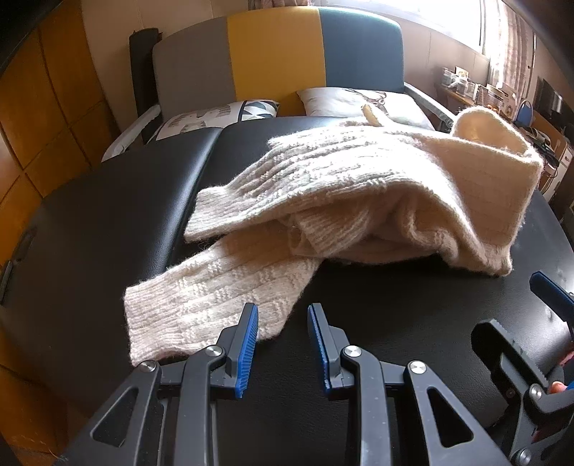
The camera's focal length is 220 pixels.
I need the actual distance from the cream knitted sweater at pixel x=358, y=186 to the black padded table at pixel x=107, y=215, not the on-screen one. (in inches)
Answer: 15.3 inches.
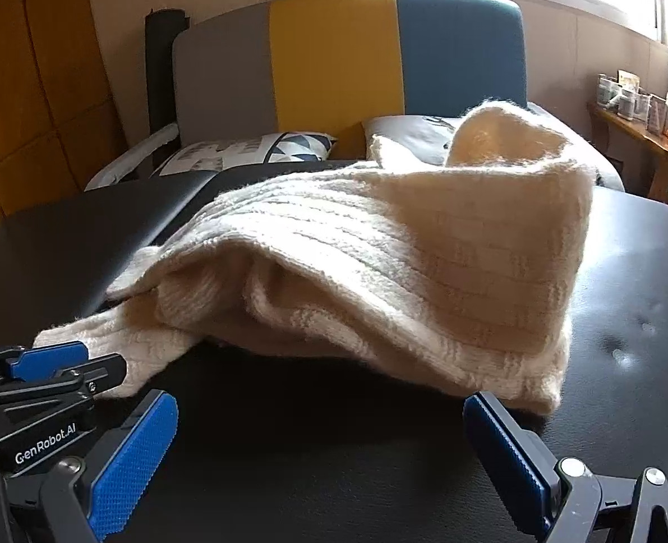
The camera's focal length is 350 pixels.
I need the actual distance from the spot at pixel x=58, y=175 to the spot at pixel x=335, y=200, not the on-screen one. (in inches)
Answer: 56.9 inches.
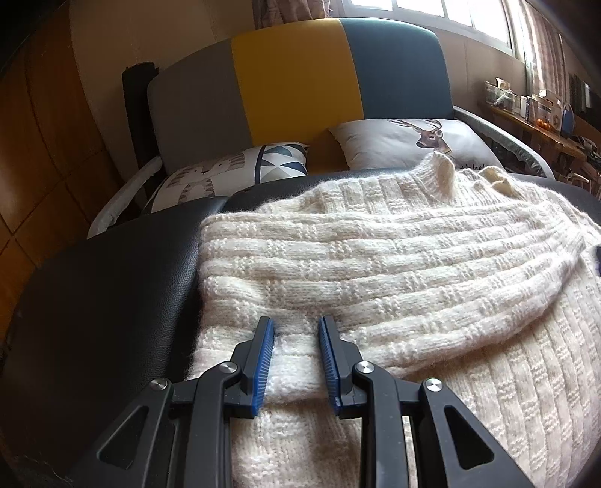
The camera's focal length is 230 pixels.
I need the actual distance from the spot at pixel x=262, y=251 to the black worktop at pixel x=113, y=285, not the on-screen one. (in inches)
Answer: 8.6 inches.
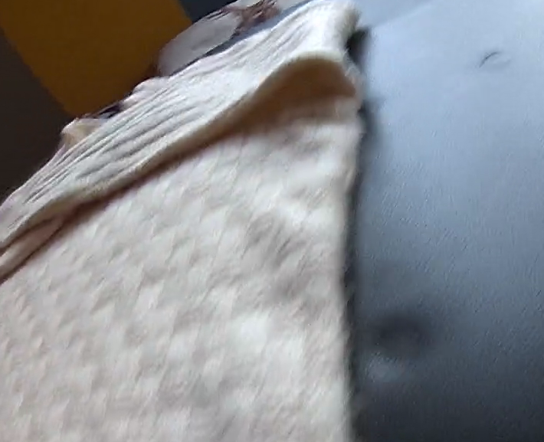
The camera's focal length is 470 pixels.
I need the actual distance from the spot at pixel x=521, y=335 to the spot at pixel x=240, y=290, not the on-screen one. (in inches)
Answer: 4.4 inches.
